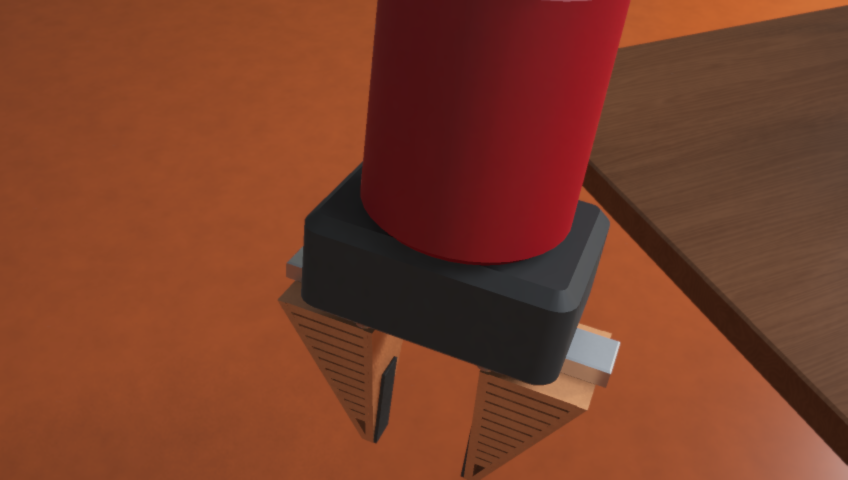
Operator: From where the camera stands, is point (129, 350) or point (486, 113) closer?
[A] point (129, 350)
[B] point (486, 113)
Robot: B
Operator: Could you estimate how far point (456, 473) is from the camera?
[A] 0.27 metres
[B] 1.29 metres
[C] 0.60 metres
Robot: B
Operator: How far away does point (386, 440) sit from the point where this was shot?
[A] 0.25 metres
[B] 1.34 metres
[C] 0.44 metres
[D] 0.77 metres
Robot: B
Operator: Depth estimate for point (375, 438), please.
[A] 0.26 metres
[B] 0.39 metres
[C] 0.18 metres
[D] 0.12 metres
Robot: A
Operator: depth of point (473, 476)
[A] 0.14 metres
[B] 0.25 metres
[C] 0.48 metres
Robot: B
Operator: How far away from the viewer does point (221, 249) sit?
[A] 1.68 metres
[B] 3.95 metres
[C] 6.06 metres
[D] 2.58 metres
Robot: A
